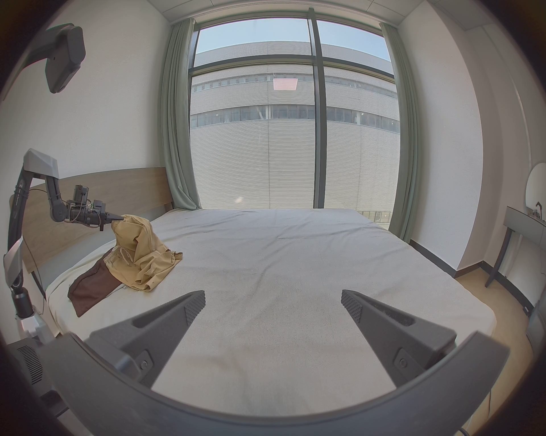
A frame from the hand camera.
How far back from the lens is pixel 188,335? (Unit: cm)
about 27.8 centimeters

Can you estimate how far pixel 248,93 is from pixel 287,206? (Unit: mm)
about 1304 millimeters

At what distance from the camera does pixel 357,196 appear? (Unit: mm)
about 1437 millimeters

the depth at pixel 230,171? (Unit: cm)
about 148.8 centimeters

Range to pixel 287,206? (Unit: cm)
about 160.8 centimeters

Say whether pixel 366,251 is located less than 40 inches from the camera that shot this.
yes

